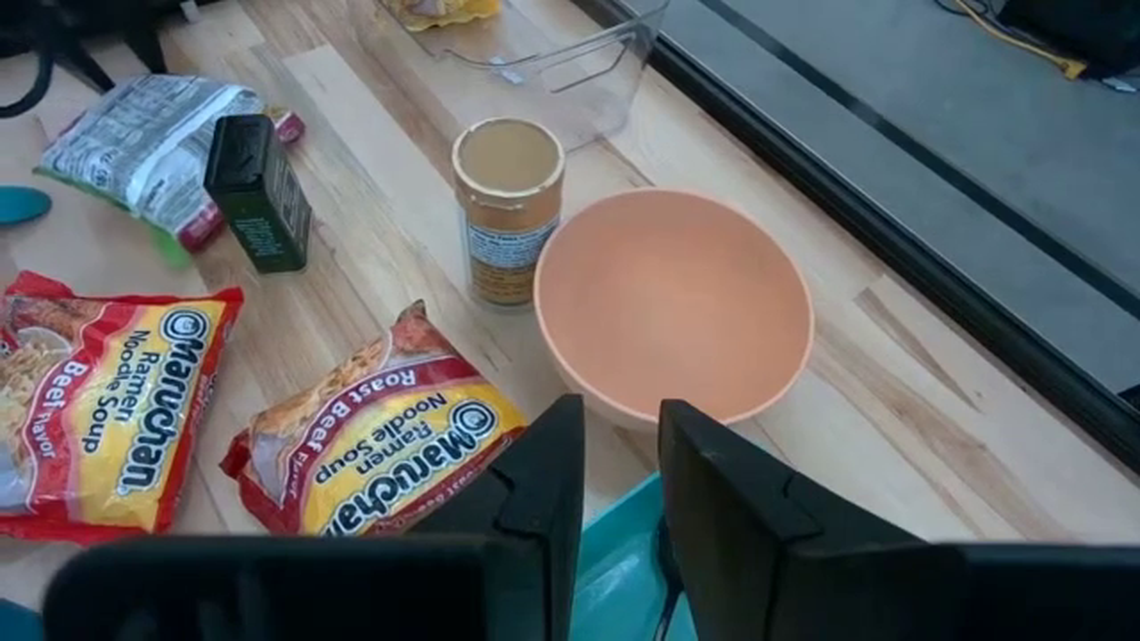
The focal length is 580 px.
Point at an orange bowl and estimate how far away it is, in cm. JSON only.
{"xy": [674, 303], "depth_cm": 37.0}
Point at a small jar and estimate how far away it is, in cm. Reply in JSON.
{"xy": [508, 157], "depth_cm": 30.6}
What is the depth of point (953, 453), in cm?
35.4
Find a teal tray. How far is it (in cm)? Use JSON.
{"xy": [618, 590], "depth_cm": 29.1}
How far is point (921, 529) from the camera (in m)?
0.33
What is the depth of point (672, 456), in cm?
9.2
